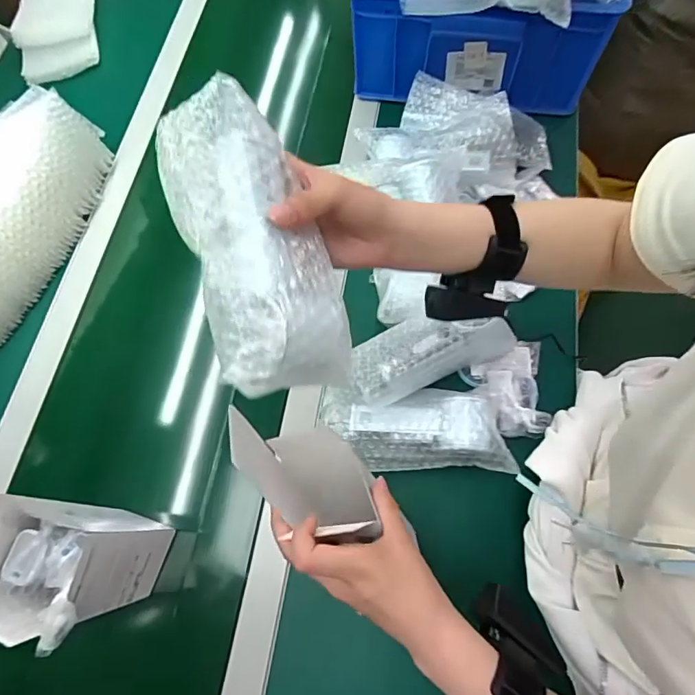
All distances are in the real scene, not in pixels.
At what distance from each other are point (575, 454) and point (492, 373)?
0.460 ft

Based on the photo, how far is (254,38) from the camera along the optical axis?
1512mm

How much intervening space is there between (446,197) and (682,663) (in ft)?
1.609

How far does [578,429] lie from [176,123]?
42.1cm

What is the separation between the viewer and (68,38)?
805mm

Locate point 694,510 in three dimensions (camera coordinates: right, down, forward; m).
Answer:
(0.170, 0.080, 0.234)

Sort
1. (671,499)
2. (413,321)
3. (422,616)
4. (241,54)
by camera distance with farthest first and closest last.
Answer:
(241,54) > (413,321) > (422,616) > (671,499)

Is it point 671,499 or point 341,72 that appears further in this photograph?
point 341,72

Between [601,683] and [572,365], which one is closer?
[601,683]

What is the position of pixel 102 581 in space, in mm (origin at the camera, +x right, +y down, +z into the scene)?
(-218, 209, 425)

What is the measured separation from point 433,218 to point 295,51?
1503 millimetres

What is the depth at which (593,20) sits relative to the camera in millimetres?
571

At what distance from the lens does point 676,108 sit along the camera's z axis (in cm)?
129.7

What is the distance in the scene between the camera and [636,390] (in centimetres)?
43.1

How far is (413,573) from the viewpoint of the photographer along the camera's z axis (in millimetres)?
335

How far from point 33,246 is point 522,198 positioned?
0.647 meters

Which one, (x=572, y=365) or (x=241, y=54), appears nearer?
(x=572, y=365)

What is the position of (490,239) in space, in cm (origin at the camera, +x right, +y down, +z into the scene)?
(10.7, -8.1, 35.7)

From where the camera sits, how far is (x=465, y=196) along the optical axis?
0.647m

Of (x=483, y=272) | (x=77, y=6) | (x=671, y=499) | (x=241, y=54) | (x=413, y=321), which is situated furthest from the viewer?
(x=241, y=54)

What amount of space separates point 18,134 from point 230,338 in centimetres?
52.3

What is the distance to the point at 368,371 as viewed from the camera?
0.502 metres

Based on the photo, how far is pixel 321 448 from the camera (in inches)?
15.93
